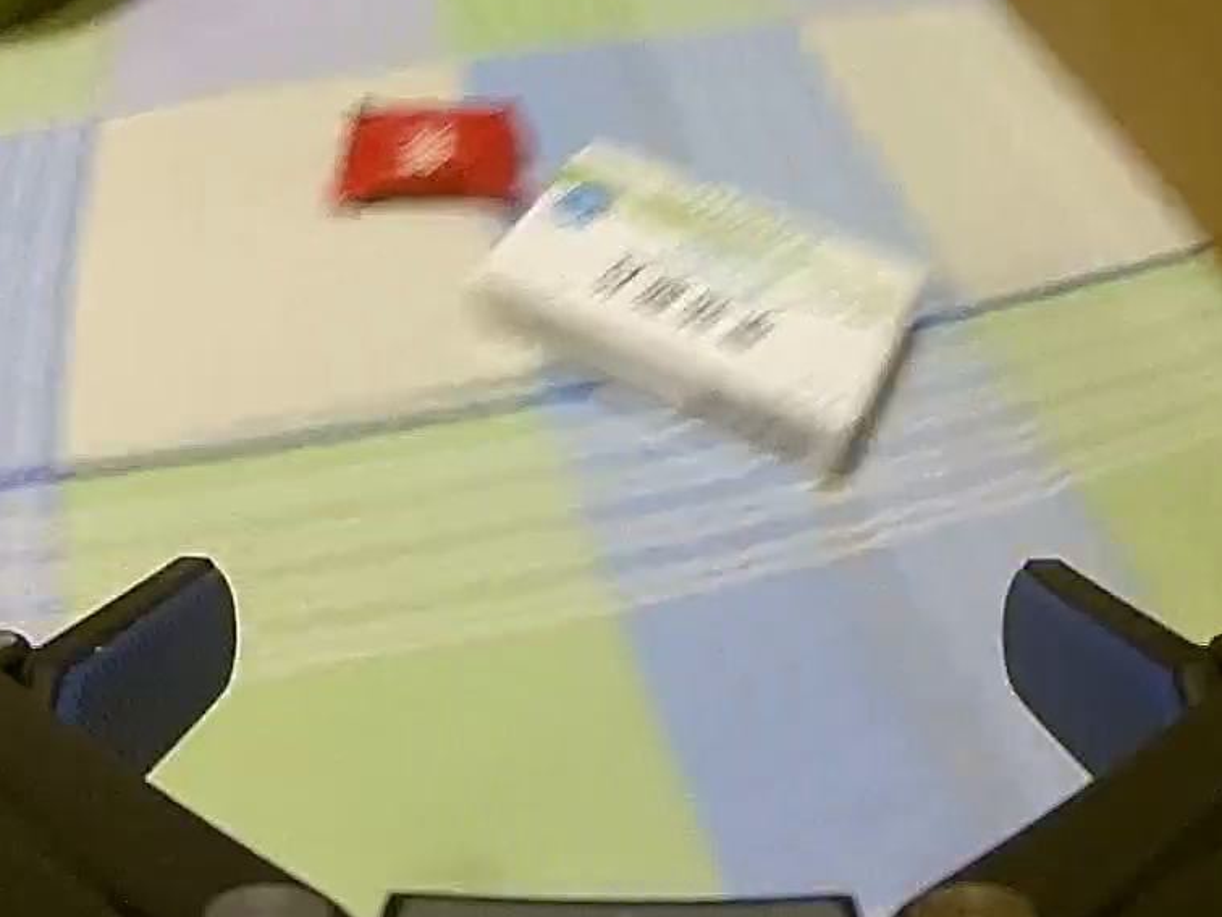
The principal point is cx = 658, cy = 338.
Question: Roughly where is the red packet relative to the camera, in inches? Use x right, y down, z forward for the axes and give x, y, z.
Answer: (-2.7, -1.8, 16.3)

